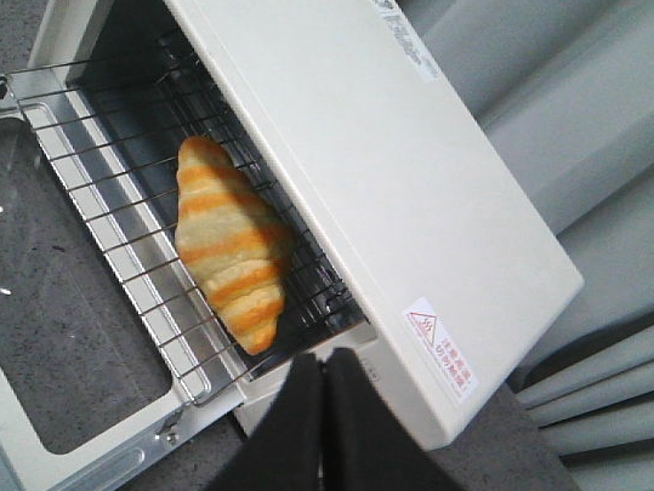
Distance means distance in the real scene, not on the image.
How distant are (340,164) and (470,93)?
309 mm

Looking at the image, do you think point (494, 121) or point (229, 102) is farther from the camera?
point (494, 121)

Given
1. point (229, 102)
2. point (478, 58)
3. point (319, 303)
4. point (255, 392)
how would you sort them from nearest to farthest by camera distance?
point (229, 102) < point (255, 392) < point (319, 303) < point (478, 58)

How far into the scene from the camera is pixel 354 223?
331 millimetres

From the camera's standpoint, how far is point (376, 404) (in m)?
0.090

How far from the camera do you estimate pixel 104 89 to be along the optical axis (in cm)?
46.5

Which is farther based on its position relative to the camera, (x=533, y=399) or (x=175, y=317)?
(x=533, y=399)

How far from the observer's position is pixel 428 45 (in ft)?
1.900

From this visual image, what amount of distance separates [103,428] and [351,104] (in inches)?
10.43

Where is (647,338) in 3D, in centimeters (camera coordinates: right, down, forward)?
(29.7, 8.6, 55.4)

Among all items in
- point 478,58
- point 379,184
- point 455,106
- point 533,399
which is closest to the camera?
point 379,184

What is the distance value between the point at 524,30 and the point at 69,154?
0.407 metres

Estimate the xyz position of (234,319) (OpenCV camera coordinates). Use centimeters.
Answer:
(-5.9, 4.8, 38.4)

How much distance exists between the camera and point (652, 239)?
547 millimetres

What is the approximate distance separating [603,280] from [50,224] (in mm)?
497

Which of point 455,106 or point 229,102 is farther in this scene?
point 455,106

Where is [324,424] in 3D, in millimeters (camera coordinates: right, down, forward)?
(0, 27, 89)

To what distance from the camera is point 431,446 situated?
0.310 m

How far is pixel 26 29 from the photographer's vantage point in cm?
50.0

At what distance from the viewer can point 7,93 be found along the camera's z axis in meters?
0.418

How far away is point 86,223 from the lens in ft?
1.357

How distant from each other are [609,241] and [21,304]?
1.664 ft

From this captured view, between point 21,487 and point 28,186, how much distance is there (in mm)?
214
